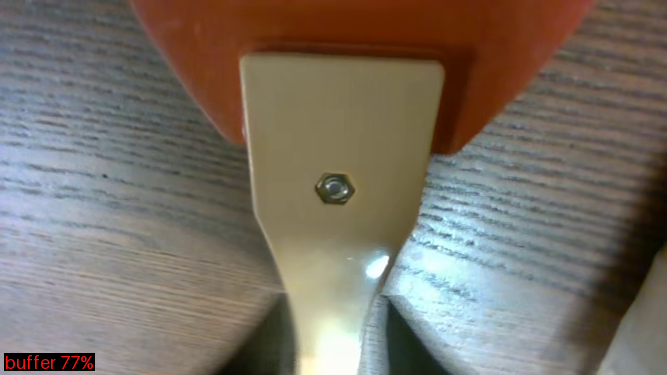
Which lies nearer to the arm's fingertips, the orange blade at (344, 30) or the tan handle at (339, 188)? tan handle
